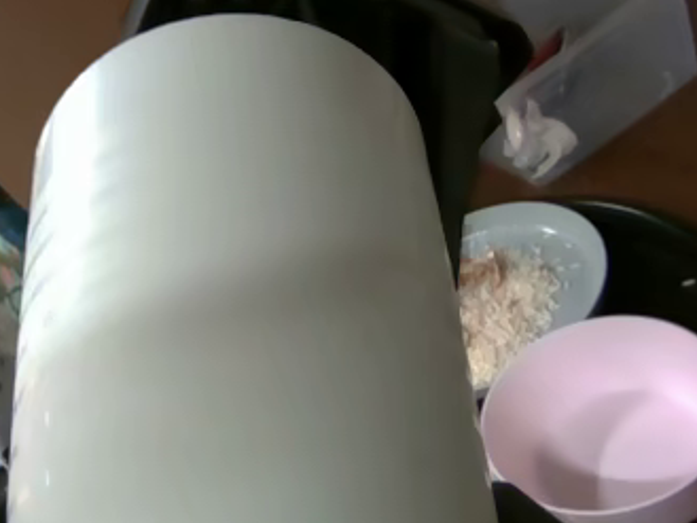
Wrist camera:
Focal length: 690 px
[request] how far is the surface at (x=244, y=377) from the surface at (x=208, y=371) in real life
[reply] 0.4 centimetres
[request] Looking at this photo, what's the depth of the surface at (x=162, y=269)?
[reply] 7.8 centimetres
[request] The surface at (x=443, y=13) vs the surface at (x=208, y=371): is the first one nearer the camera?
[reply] No
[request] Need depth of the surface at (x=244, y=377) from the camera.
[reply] 7.2 centimetres
